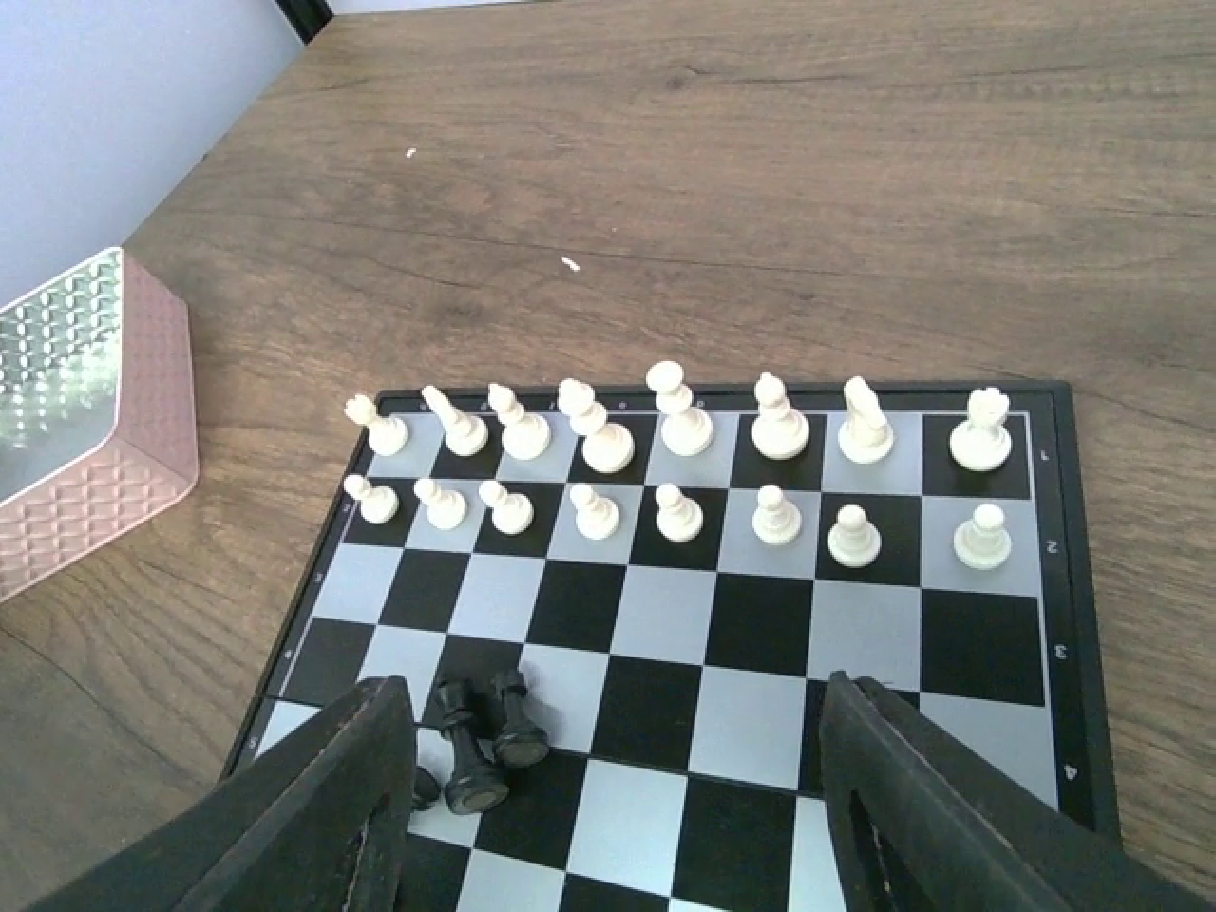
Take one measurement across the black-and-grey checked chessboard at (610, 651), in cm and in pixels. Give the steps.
True size ~ 28.0 cm
Opposite edges: (274, 656), (1097, 644)
Size in pixels = sqrt((1097 - 274)**2 + (656 - 644)**2) = 823 px
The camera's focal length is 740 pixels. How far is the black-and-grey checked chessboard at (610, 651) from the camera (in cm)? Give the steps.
Distance = focal length * true size / size in pixels = 740 * 28.0 / 823 = 25.2 cm
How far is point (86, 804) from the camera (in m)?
0.300
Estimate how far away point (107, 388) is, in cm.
46.0
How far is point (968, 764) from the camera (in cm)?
6.9
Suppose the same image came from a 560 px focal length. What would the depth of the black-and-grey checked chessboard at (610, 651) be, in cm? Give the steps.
Distance = focal length * true size / size in pixels = 560 * 28.0 / 823 = 19.1 cm
